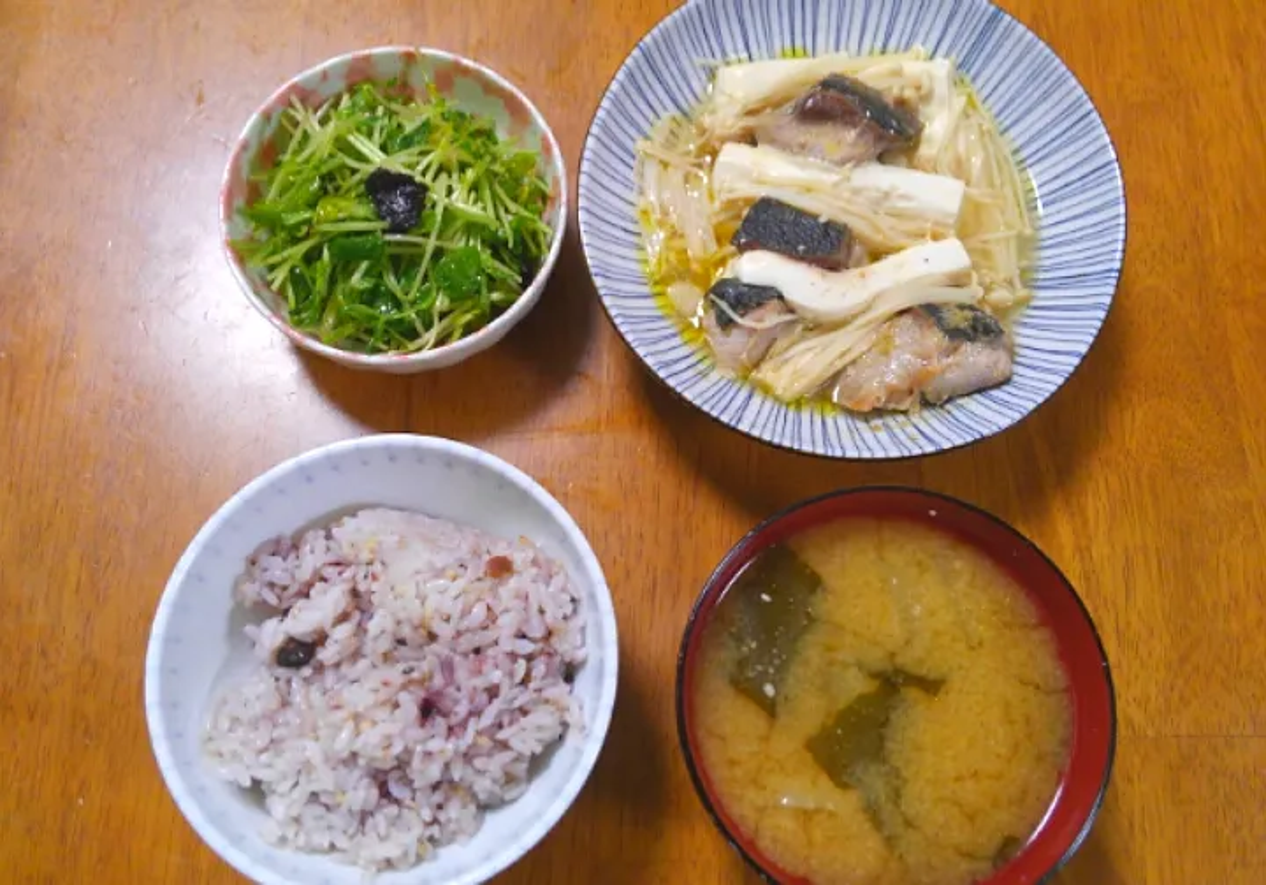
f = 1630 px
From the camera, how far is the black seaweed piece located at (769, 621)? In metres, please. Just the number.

0.40

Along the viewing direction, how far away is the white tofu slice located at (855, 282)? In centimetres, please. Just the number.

45

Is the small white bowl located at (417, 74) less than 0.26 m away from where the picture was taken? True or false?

False.

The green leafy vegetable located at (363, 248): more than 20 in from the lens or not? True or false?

False.

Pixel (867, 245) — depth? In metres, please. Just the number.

0.46

